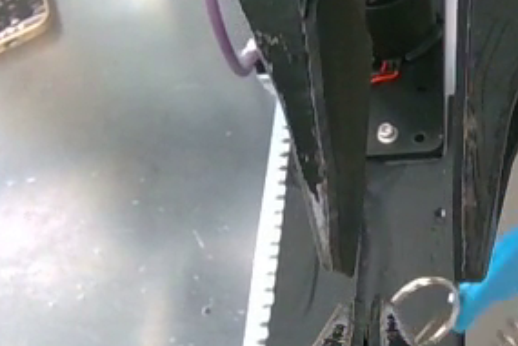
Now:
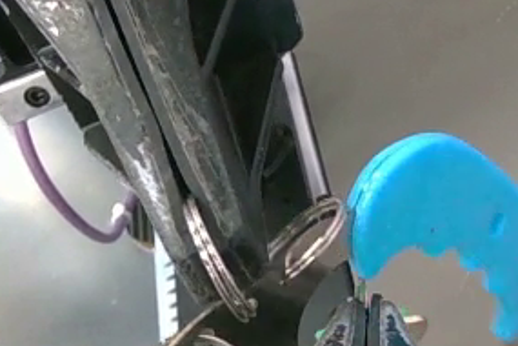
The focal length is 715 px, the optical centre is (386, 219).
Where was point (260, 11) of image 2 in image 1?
moved
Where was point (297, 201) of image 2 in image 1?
[432, 92]
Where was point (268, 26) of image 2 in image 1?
moved
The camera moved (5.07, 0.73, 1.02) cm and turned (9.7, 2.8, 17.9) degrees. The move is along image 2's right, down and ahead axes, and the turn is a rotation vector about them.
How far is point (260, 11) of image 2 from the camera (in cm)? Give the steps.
Same point in image 1: it moved, so can't triangulate
Depth: about 17.5 cm
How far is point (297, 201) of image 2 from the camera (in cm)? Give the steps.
Same point in image 1: (432, 92)
Lens distortion: small
Corrected for the turn = (432, 92) rotated by (-9.7, -2.8, -17.9) degrees = (375, 210)
Parallax in x = 375 - 297 = 78 px
Pixels from centre = 375 - 386 = -11 px
Depth = (focal length * move right - pixels from centre * move ahead) / parallax = (715 * 5.07 - (-11) * 1.02) / 78 = (3625.05 - (-11.22)) / 78 = 3636.27 / 78 = 46.6 cm
